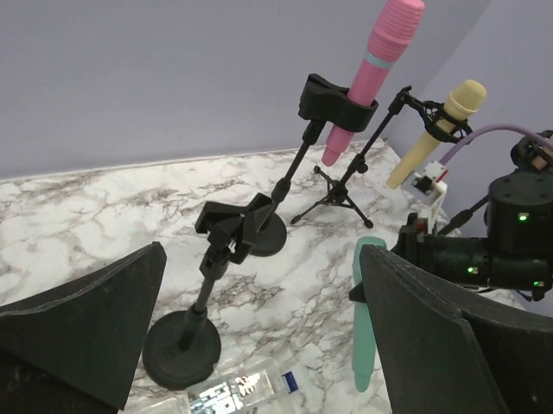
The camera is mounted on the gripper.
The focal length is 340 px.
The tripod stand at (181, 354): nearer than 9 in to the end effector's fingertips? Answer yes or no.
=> No
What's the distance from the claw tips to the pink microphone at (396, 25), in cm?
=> 32.2 cm.
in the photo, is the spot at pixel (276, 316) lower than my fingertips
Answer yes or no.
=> Yes.
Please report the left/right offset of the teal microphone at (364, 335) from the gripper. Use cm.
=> Something like 12.2 cm right.
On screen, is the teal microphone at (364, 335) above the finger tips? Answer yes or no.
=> No.
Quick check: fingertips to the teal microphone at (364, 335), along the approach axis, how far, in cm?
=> 8.2 cm.
